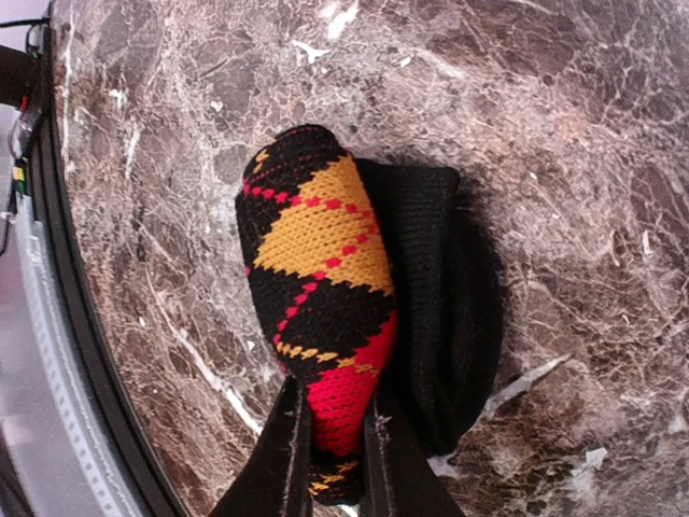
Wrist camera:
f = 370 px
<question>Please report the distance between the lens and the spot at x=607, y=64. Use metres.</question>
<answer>Maybe 0.071 m.</answer>
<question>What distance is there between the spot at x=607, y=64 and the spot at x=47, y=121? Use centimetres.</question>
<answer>39.3 cm</answer>
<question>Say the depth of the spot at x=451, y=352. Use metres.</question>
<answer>0.079 m.</answer>
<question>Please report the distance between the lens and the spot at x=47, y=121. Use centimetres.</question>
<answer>The spot at x=47, y=121 sits about 25.5 cm away.</answer>
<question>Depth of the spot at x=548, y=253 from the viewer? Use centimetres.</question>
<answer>I'd estimate 8.2 cm.</answer>
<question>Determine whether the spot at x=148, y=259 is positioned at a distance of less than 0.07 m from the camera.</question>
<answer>Nope.</answer>
